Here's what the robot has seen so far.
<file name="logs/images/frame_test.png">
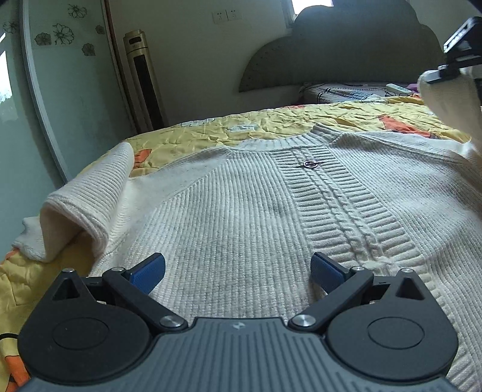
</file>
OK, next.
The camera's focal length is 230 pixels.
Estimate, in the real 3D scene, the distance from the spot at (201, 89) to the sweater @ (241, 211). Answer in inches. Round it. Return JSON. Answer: {"result_in": 51}
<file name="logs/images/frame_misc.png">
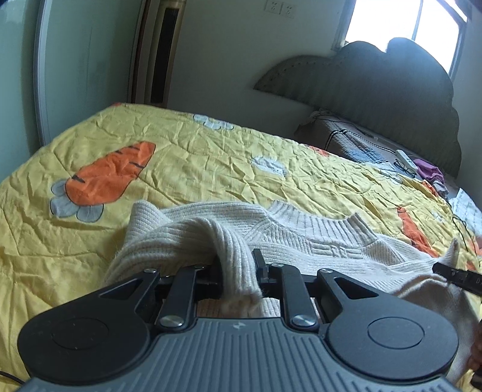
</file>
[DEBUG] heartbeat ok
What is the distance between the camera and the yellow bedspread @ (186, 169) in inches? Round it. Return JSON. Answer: {"result_in": 14}
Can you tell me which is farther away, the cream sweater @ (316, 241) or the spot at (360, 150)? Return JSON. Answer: {"result": "spot at (360, 150)"}
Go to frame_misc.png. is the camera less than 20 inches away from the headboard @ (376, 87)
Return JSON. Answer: {"result": false}
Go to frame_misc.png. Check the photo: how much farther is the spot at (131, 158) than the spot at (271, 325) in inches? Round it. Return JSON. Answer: {"result_in": 11}
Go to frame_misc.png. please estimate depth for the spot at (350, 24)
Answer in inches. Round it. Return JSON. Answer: {"result_in": 38}
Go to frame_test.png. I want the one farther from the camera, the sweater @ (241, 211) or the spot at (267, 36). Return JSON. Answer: {"result": "spot at (267, 36)"}
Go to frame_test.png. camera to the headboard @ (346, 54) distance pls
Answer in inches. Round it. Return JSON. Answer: {"result_in": 45}
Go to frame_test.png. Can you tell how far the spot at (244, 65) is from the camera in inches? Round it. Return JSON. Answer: {"result_in": 48}
